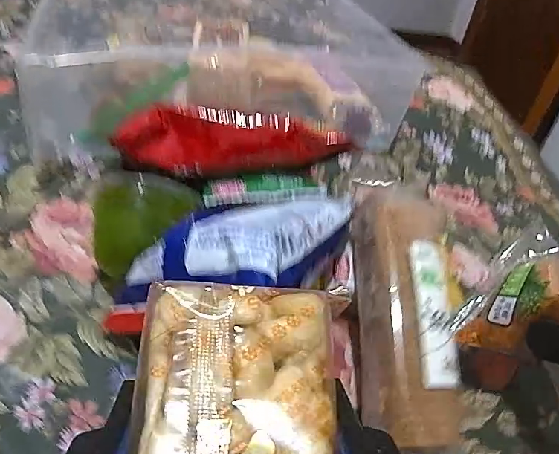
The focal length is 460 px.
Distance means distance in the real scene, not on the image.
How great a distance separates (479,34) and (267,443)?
244.4 cm

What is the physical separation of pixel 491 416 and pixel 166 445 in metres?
0.17

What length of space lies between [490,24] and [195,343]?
240.0 centimetres

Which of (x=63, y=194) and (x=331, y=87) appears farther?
(x=331, y=87)

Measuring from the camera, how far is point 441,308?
0.558 ft

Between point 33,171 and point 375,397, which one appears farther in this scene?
point 33,171

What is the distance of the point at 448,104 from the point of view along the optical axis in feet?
1.26

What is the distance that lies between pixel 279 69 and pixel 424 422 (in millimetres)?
200

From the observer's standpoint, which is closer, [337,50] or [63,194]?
[63,194]

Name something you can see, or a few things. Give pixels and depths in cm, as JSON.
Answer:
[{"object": "pale puff pack", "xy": [234, 435], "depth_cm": 8.3}]

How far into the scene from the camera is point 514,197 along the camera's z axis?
33.9cm

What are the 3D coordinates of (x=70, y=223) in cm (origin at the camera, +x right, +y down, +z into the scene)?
(-11.0, -0.4, 22.5)

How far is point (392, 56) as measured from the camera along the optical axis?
12.39 inches

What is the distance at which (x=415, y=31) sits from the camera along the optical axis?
215.5 centimetres

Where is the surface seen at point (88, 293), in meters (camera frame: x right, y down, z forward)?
(-0.089, 0.030, 0.198)

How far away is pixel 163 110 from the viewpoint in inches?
7.76

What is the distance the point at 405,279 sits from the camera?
6.77 inches

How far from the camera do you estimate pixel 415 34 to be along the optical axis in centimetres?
216.6
